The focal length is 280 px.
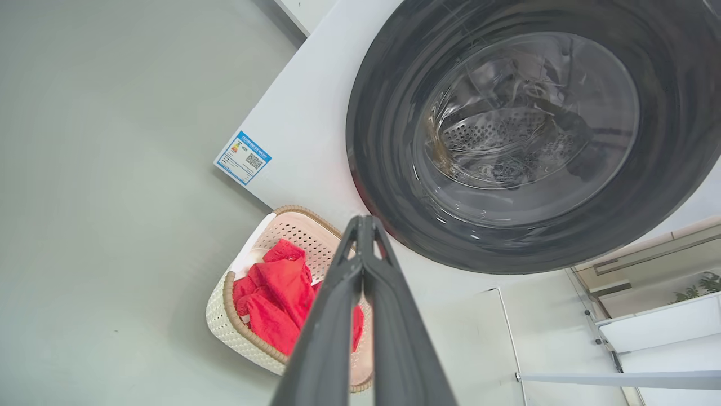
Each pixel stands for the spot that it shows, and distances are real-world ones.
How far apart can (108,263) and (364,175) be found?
0.392 m

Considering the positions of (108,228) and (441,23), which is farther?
(108,228)

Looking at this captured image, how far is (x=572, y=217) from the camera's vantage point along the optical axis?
1.480 ft

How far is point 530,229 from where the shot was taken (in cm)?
48.9

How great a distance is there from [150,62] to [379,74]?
53.7 centimetres

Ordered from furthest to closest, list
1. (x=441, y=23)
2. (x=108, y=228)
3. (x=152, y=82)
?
(x=152, y=82) → (x=108, y=228) → (x=441, y=23)

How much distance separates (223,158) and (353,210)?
10.72 inches

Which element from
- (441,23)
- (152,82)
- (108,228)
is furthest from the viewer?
(152,82)

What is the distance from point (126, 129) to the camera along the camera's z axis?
468 mm

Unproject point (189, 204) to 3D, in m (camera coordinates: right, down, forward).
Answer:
(-0.316, -0.022, 0.499)

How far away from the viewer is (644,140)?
0.338 m

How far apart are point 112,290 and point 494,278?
2.208ft

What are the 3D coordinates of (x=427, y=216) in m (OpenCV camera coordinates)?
(0.118, -0.001, 0.485)

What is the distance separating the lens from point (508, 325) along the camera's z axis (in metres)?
1.206

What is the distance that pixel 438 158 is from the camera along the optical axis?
0.450 metres

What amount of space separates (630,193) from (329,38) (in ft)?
1.580

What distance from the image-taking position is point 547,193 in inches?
18.23

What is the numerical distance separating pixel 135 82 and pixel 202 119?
132 mm

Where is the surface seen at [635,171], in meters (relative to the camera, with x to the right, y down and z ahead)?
(0.384, -0.064, 0.367)

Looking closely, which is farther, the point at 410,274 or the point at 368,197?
the point at 410,274

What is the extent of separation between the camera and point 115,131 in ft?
1.486

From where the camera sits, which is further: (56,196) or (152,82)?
(152,82)

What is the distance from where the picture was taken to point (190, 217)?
491 millimetres
